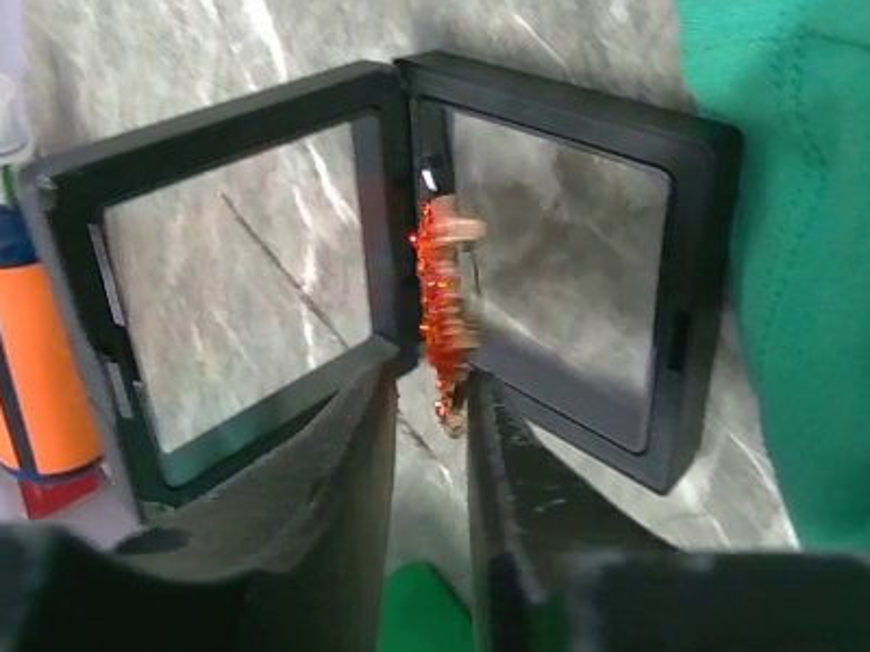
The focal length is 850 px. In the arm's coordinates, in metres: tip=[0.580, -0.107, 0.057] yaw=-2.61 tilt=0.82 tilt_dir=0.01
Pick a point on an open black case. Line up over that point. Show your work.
Open black case: at (562, 277)
Going straight down, the gripper lands at: (560, 307)
Gap right in the image ≈ 0.000 m
Gap up in the image ≈ 0.007 m
Image right, in the arm's axes = (cos(yaw), sin(yaw)) = (cos(-2.61), sin(-2.61)) = (-0.862, -0.507)
Image up, in the arm's axes = (-sin(yaw), cos(yaw)) = (0.507, -0.862)
Move = gap right · image right + gap up · image up = 0.000 · (-0.862, -0.507) + 0.007 · (0.507, -0.862) = (0.004, -0.006) m
Target = tip + move = (0.580, -0.107) + (0.004, -0.006) = (0.584, -0.113) m
Length of the move = √(0.004² + (-0.006)²) = 0.007 m
Lined up to begin with (within 0.02 m)? 0.007 < 0.02, so yes
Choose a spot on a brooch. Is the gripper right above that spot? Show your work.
Brooch: at (442, 298)
Going straight down, the gripper lands at: (560, 307)
Gap right in the image ≈ -0.003 m
Gap up in the image ≈ 0.012 m
Image right, in the arm's axes = (cos(yaw), sin(yaw)) = (cos(-2.61), sin(-2.61)) = (-0.862, -0.507)
Image up, in the arm's axes = (-sin(yaw), cos(yaw)) = (0.507, -0.862)
Move = gap right · image right + gap up · image up = -0.003 · (-0.862, -0.507) + 0.012 · (0.507, -0.862) = (0.009, -0.009) m
Target = tip + move = (0.580, -0.107) + (0.009, -0.009) = (0.589, -0.116) m
Length of the move = √(0.009² + (-0.009)²) = 0.013 m
Lined up (within 0.02 m)? 0.013 < 0.02, so yes
